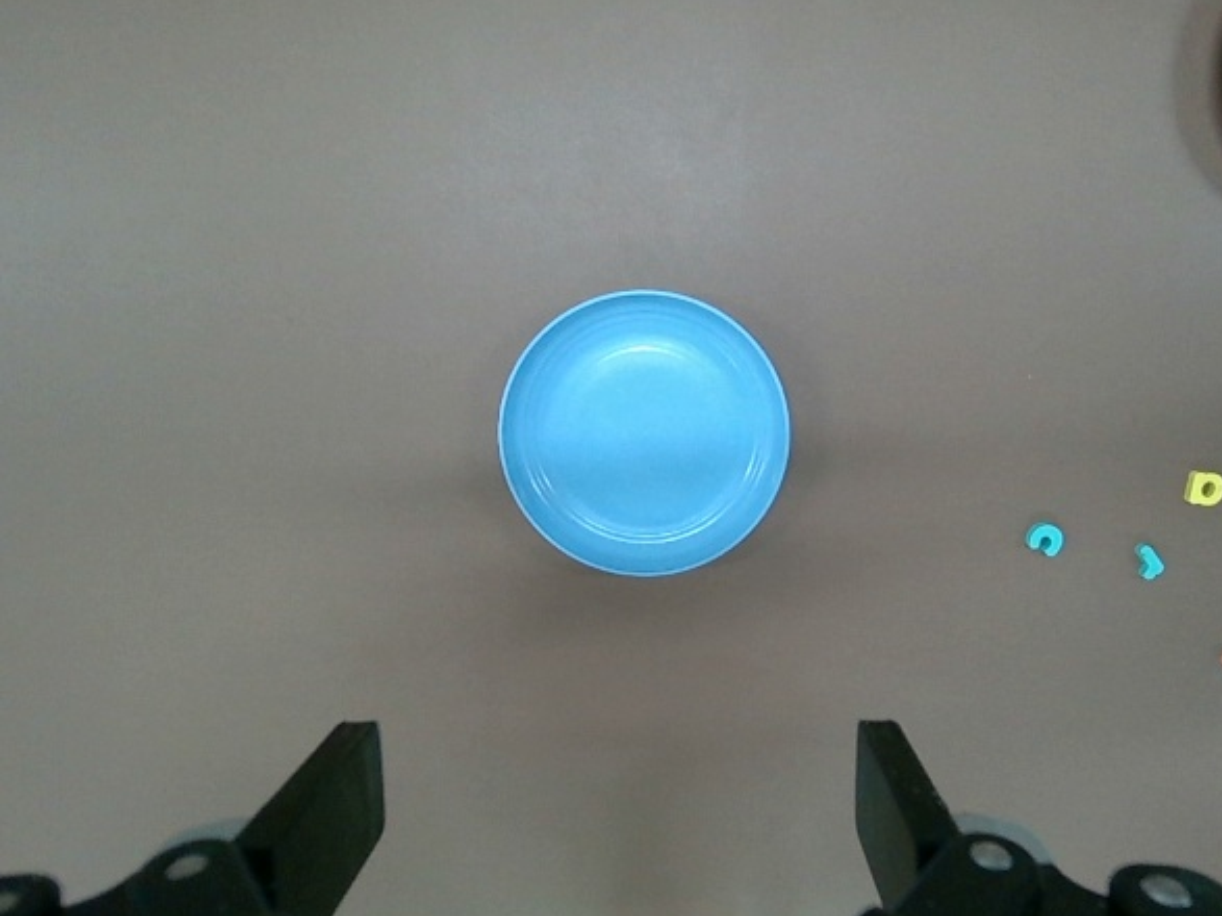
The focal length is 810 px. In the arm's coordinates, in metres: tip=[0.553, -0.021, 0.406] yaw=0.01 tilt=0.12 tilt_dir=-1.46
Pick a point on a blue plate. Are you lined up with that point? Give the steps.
Blue plate: pixel (646, 423)
Where the gripper would land: (650, 405)
Offset right in the image ≈ -0.003 m
Offset up in the image ≈ -0.013 m
Image right, in the arm's axes = (cos(yaw), sin(yaw)) = (cos(0.01), sin(0.01)) = (1.000, 0.010)
Image up, in the arm's axes = (-sin(yaw), cos(yaw)) = (-0.010, 1.000)
Move = offset right · image right + offset up · image up = -0.003 · (1.000, 0.010) + (-0.013) · (-0.010, 1.000) = (-0.003, -0.013) m
Goal = tip + move = (0.553, -0.021) + (-0.003, -0.013) = (0.550, -0.034) m
Distance to move = √((-0.003)² + (-0.013)²) = 0.013 m
Lined up (within 0.02 m)? 0.013 < 0.02, so yes
